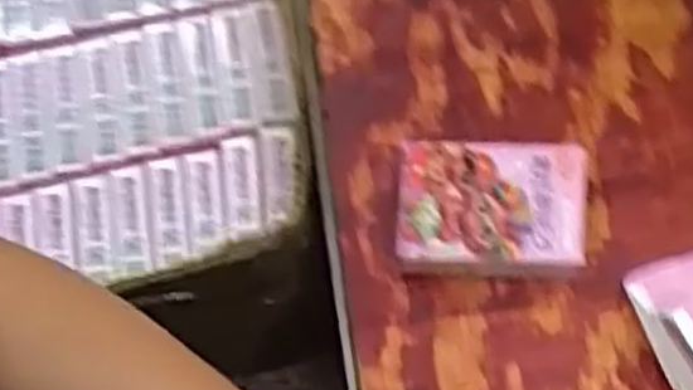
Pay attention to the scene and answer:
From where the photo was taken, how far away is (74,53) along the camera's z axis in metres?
0.681

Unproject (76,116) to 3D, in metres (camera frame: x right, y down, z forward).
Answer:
(-0.163, -0.048, 0.644)

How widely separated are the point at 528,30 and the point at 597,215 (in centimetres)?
12.5

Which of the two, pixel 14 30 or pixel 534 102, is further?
pixel 14 30

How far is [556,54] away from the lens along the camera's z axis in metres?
0.565

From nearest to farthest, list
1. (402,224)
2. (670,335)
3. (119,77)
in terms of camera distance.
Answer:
(670,335) < (402,224) < (119,77)

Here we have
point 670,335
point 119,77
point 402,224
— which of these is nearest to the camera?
point 670,335

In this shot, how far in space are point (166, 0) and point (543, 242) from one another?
1.053ft

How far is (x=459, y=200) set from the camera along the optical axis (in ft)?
1.670

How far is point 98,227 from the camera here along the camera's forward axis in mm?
617

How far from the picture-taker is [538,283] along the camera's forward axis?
0.511 m

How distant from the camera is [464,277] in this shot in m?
0.514

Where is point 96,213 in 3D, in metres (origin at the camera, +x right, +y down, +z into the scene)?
(-0.146, 0.011, 0.621)

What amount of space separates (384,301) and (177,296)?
0.115m

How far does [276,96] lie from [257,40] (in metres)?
0.045

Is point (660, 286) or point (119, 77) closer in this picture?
point (660, 286)

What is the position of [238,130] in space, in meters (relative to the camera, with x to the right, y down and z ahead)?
(-0.064, -0.039, 0.628)

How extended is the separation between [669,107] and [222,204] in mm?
268

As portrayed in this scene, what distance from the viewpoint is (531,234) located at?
0.495 meters

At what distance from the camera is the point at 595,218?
1.680 ft

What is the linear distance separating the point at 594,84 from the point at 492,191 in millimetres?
99

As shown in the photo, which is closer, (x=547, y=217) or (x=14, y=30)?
(x=547, y=217)

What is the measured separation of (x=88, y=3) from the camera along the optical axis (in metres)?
0.689
